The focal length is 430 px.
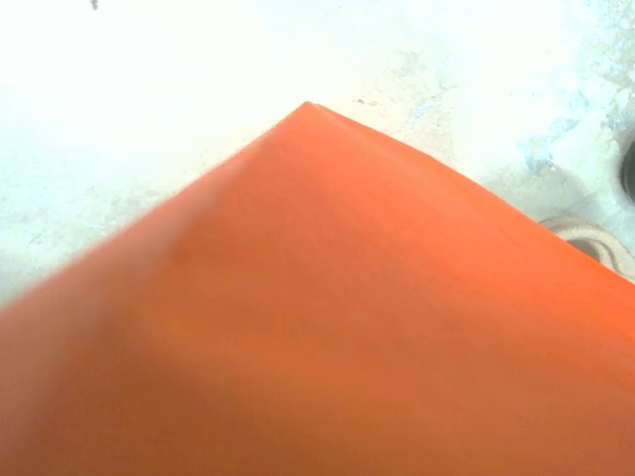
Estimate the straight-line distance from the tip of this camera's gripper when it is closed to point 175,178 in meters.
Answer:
0.160

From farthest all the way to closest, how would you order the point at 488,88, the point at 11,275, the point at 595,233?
the point at 11,275 → the point at 488,88 → the point at 595,233

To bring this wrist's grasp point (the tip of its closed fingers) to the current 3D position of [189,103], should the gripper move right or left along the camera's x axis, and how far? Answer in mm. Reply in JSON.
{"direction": "left", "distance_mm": 82}

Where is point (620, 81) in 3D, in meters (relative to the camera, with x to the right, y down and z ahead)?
(0.191, -0.099, 0.257)

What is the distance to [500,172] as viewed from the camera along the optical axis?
0.273 metres

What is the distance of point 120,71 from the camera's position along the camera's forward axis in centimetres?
24.6

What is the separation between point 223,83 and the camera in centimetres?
25.0

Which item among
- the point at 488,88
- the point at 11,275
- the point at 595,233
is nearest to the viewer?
the point at 595,233

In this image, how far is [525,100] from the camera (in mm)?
259

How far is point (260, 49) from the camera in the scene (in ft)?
0.801

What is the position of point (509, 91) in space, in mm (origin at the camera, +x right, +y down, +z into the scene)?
(118, -90, 257)

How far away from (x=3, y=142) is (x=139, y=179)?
0.244 ft

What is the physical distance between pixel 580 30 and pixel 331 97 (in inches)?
6.09

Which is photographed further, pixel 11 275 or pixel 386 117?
pixel 11 275

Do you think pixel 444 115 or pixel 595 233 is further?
pixel 444 115

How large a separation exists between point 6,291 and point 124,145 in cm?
12.6

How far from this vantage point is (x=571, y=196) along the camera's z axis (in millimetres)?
281

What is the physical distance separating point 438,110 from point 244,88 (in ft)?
0.379

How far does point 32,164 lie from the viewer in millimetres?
260

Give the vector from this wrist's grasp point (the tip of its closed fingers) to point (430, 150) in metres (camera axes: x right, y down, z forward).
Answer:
(0.061, -0.073, 0.118)

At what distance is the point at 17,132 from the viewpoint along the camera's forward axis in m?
0.255

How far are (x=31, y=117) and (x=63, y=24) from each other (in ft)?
0.178

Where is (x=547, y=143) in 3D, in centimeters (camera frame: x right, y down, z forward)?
(14.9, -6.1, 26.8)

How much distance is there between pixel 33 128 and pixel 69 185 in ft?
0.117

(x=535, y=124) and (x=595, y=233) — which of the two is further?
(x=535, y=124)

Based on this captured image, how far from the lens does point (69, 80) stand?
246mm
